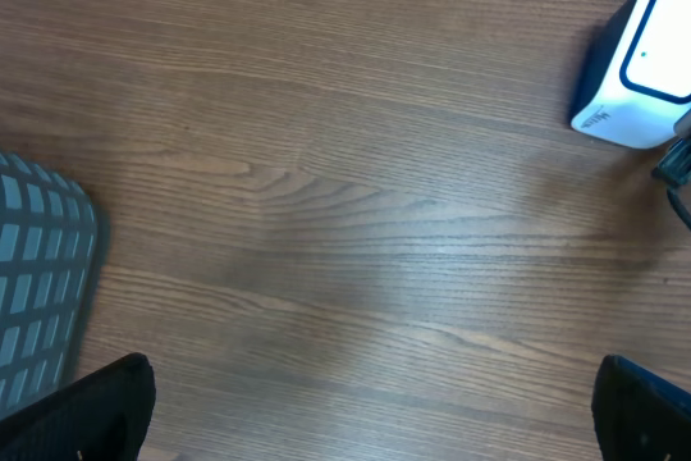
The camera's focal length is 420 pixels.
I want to touch the scanner at pixel (654, 64). How should I move, in my own frame? [inches] Answer in JSON. Positive means left and up and forward. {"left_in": -9.7, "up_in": 1.8, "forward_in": 12.2}
